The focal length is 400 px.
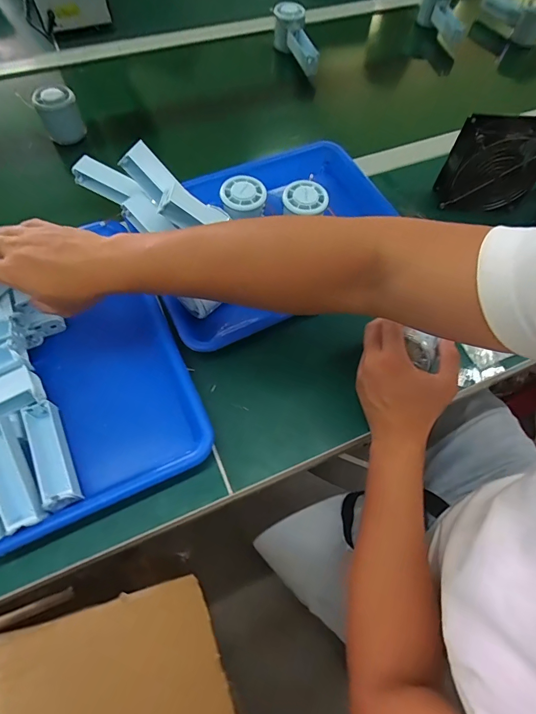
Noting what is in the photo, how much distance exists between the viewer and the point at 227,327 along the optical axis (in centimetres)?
44.8

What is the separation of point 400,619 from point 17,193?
2.835ft

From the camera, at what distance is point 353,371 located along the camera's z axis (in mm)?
445

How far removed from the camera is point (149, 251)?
324mm

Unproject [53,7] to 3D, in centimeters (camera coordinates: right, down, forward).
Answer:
(-39.0, -63.8, 73.0)

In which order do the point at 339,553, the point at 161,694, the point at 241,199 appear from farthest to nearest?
the point at 339,553 → the point at 241,199 → the point at 161,694

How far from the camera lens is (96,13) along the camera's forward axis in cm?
73.6

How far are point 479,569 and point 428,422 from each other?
129 mm

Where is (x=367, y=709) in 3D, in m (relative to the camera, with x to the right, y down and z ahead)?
(0.075, 0.267, 0.298)

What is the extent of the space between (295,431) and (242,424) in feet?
0.188

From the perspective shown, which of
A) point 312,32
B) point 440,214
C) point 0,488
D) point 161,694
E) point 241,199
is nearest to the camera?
point 161,694

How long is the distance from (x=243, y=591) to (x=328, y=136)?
1.399 meters

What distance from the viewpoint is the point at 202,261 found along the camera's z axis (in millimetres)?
314

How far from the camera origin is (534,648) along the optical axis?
0.213 meters

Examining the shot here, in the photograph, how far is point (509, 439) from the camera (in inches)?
22.45

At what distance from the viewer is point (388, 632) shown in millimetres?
331

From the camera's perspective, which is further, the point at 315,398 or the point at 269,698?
the point at 269,698

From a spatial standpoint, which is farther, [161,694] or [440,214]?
[440,214]

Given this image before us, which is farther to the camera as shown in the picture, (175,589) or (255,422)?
(255,422)

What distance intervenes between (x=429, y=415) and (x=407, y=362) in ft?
0.179

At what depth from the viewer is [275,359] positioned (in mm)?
450

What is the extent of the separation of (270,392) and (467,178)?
0.394 meters

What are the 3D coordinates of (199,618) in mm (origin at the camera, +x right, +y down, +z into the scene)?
(-62, 237, 361)
